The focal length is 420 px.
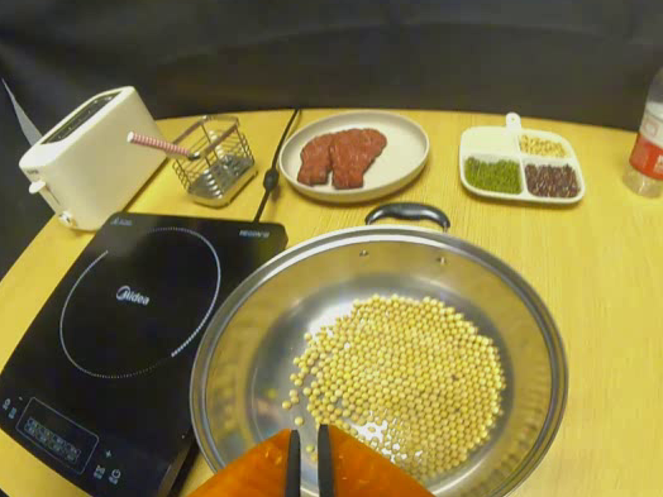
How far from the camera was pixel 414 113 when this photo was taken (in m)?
0.67

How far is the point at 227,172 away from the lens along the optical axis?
554 mm

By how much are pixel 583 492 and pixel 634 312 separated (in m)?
0.21

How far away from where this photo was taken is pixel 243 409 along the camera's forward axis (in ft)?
0.96

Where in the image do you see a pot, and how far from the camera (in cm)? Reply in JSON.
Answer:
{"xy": [381, 371], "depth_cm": 31.4}

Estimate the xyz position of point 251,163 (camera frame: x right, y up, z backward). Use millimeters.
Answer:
(-116, 142, -580)

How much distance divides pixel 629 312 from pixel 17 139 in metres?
1.10

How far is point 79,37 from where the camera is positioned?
0.56 m

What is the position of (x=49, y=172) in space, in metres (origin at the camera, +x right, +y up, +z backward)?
(-0.383, 0.125, -0.457)

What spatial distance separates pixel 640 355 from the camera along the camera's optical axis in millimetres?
298

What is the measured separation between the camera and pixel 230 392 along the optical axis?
0.965 feet

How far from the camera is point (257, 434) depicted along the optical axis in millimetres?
285

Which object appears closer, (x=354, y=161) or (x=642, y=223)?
(x=642, y=223)

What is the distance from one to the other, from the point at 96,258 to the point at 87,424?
0.24 m

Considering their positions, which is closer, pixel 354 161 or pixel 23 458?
pixel 23 458

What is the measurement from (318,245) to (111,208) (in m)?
0.40

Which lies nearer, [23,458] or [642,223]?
[23,458]

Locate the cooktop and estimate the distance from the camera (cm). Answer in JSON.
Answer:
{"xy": [122, 333], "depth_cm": 34.9}

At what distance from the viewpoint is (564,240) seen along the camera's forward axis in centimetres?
41.7
